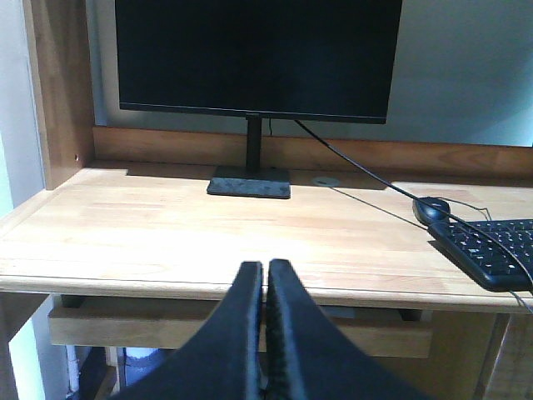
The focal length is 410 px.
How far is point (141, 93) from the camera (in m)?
0.802
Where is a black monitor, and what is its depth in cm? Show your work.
Pixel: (254, 53)
Edge pixels: (118, 99), (388, 99)
Size in the image = 388 − 118 = 270 px
Actual size ≈ 52.5 cm
Distance from the camera = focal length × actual size ÷ size in the image = 410 × 52.5 ÷ 270 = 79.7 cm
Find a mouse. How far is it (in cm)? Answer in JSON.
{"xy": [429, 210], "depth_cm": 75.6}
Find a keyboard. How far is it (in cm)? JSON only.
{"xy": [491, 250], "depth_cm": 61.2}
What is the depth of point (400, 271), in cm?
60.1
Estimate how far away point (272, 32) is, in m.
0.776
